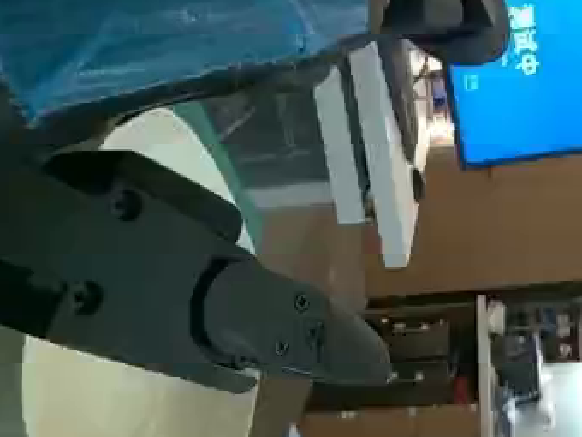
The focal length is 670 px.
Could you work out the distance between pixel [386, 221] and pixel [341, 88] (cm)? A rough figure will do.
That's roughly 32 centimeters.
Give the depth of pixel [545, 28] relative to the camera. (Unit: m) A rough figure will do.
1.40 meters, roughly.
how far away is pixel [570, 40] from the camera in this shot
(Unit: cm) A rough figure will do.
It's about 140 centimeters away.
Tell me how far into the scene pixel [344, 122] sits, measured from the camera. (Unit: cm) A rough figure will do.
It's about 143 centimeters away.
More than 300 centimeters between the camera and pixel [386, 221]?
Nope
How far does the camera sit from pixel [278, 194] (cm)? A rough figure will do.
I'd say 190 centimeters.
